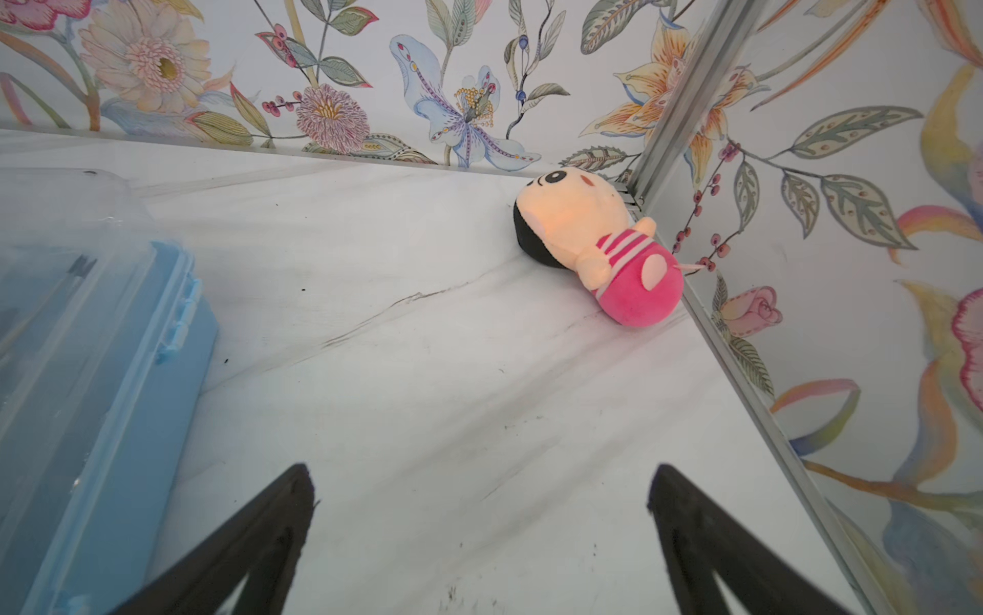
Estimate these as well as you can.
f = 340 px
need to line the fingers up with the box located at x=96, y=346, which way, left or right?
Left
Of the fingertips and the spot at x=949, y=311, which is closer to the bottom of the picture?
The fingertips
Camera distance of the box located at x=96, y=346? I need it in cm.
16.8 cm
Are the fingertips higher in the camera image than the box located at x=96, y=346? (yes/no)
No
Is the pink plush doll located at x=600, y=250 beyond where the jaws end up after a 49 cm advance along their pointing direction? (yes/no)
No
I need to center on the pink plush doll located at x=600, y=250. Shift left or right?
Right
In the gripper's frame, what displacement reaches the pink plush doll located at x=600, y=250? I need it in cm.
11.6 cm right, 2.3 cm down, 23.4 cm forward
